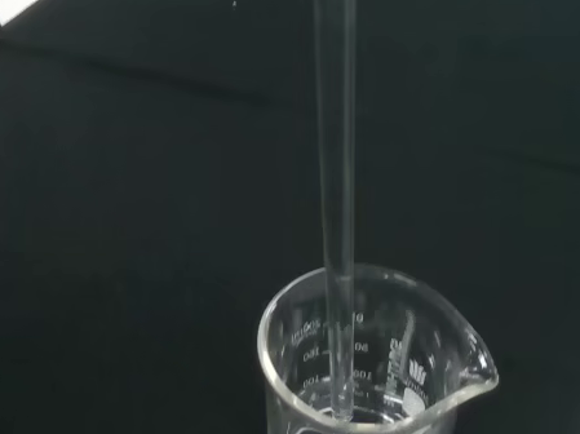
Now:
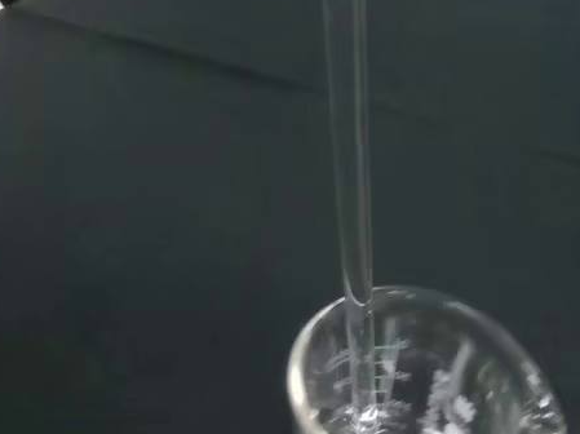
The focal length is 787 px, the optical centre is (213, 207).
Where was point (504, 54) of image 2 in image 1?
[455, 62]
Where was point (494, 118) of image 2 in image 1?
[447, 120]
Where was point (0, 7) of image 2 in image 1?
out of view
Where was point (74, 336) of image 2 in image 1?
[64, 335]
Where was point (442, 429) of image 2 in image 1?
[401, 394]
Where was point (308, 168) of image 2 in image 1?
[277, 173]
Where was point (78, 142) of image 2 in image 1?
[61, 159]
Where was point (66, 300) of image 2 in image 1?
[56, 303]
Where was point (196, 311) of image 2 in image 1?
[178, 307]
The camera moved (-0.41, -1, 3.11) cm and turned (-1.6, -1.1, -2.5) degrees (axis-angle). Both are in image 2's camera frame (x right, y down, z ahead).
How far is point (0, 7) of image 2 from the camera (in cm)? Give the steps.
Same point in image 1: out of view, so can't triangulate
Depth: about 61.1 cm
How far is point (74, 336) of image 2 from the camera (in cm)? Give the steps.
Same point in image 1: (64, 335)
Lens distortion: small
Corrected for the turn = (64, 335) rotated by (1.6, 1.1, 2.5) degrees = (75, 306)
Parallax in y = 306 - 336 = -30 px
Pixels from centre = 306 - 207 = 99 px
Depth = (focal length * move down - pixels from centre * move ahead) / parallax = (787 * (-1) - 99 * 3.11) / (-30) = (-787 - 307.89) / (-30) = -1094.89 / (-30) = 36.5 cm
